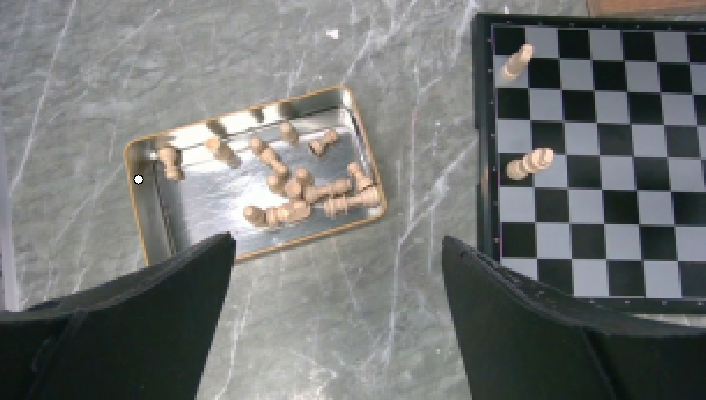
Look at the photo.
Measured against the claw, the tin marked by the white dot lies left.
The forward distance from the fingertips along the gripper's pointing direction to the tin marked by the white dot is 11.9 cm.
